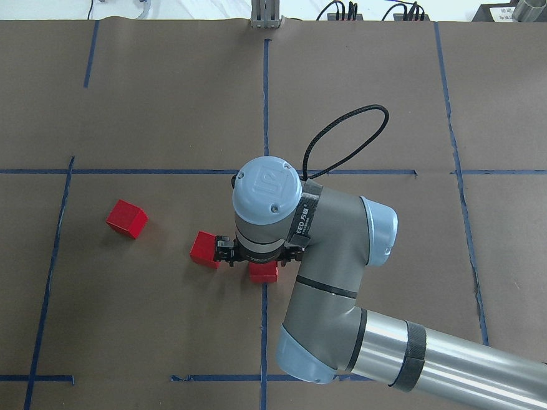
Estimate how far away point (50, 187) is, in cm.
88.7
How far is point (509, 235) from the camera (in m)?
0.854
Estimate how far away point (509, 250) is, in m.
0.841
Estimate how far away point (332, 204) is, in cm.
49.7
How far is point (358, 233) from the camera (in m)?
0.494
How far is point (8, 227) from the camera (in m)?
0.855
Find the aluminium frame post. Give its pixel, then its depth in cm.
(264, 14), 99.0 cm
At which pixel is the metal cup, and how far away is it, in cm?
(525, 10), 107.8 cm
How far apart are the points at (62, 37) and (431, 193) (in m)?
0.910
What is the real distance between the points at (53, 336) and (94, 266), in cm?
14.0
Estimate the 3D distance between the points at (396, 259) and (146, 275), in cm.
47.5
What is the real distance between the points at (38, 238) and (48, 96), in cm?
33.4
